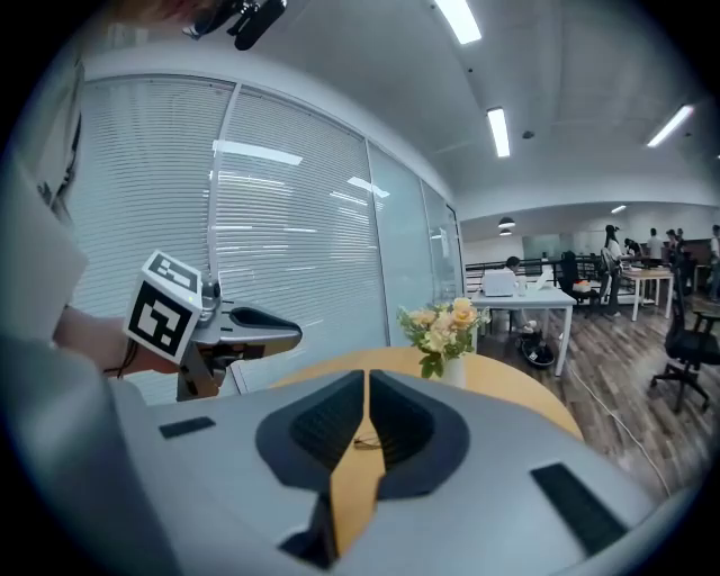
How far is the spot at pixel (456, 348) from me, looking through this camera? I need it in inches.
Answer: The depth is 11.9 in.
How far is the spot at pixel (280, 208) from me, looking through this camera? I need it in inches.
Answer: The depth is 30.5 in.
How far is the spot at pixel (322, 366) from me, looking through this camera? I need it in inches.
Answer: The depth is 30.5 in.
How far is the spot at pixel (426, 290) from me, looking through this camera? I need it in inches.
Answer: The depth is 80.3 in.
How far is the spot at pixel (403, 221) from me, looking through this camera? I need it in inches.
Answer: The depth is 65.3 in.
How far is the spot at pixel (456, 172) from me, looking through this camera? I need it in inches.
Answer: The depth is 134.0 in.
